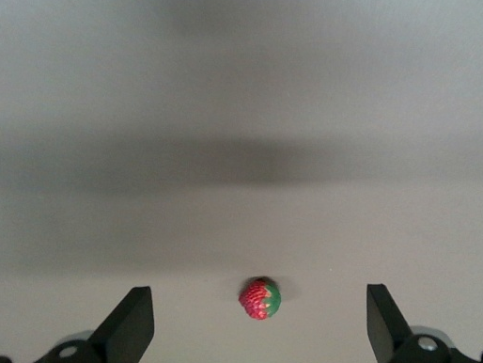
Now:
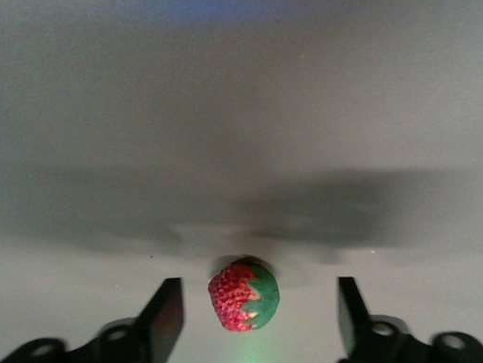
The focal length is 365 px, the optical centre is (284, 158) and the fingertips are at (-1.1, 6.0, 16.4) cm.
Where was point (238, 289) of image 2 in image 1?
[259, 291]
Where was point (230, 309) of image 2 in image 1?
[255, 303]
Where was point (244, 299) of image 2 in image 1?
[263, 296]
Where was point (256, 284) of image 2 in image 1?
[269, 288]
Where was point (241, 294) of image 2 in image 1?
[261, 294]
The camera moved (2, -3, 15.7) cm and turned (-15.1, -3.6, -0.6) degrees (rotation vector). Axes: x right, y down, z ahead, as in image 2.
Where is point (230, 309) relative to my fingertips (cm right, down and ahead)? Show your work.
Match in image 1: (255, 303)
Lens distortion: small
Without the rotation = (255, 303) rotated by (15.1, 3.6, 0.6) degrees = (278, 200)
Shift in y = 200 - 309 = -109 px
Pixels from centre = 200 - 158 = 42 px
Depth = (focal length * move down - pixels from centre * move ahead) / shift = (365 * (-3) - 42 * 15.7) / (-109) = (-1095 - 659.4) / (-109) = -1754.4 / (-109) = 16.1 cm
Right of the camera = (x - centre x) * depth / focal length = (230 - 284) * 16.1 / 365 = -2.4 cm
Down from the camera = (y - centre y) * depth / focal length = (309 - 158) * 16.1 / 365 = 6.7 cm
From the fingertips = (right, down, depth) - fingertips = (-2.4, 6.7, 16.1) - (-1.1, 6.0, 16.4) = (-1.3, 0.7, -0.3) cm
Would closing now pinch that exact spot? yes
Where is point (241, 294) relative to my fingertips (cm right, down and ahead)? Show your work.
Match in image 1: (261, 294)
Lens distortion: small
Without the rotation = (261, 294) rotated by (15.1, 3.6, 0.6) degrees = (284, 192)
Shift in y = 192 - 294 = -102 px
Pixels from centre = 192 - 158 = 34 px
Depth = (focal length * move down - pixels from centre * move ahead) / shift = (365 * (-3) - 34 * 15.7) / (-102) = (-1095 - 533.8) / (-102) = -1628.8 / (-102) = 16.0 cm
Right of the camera = (x - centre x) * depth / focal length = (241 - 284) * 16.0 / 365 = -1.9 cm
Down from the camera = (y - centre y) * depth / focal length = (294 - 158) * 16.0 / 365 = 6.0 cm
From the fingertips = (right, down, depth) - fingertips = (-1.9, 6.0, 16.0) - (-1.1, 6.0, 16.4) = (-0.8, 0.0, -0.4) cm
Would closing now pinch that exact spot? yes
